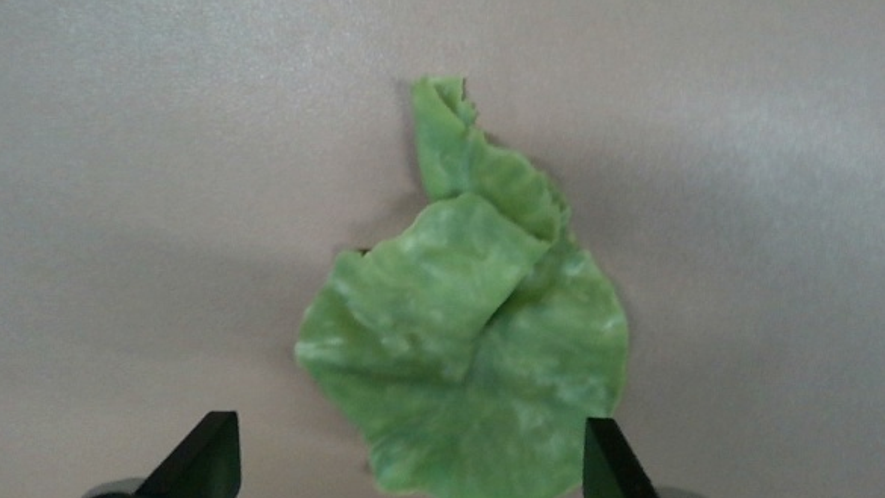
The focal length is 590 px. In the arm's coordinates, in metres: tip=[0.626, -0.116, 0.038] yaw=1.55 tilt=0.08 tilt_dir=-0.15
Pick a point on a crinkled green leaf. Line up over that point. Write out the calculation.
Crinkled green leaf: pixel (466, 341)
Spot straight below the gripper: (420, 388)
Offset right in the image ≈ 0.017 m
Offset up in the image ≈ 0.018 m
Image right, in the arm's axes = (cos(yaw), sin(yaw)) = (cos(1.55), sin(1.55)) = (0.021, 1.000)
Image up, in the arm's axes = (-sin(yaw), cos(yaw)) = (-1.000, 0.021)
Move = offset right × image right + offset up × image up = 0.017 × (0.021, 1.000) + 0.018 × (-1.000, 0.021) = (-0.018, 0.017) m
New position = tip + move = (0.626, -0.116) + (-0.018, 0.017) = (0.608, -0.099) m
Length of the move = √((-0.018)² + 0.017²) = 0.025 m
Already lined up (within 0.02 m)? 0.025 ≥ 0.02, so no
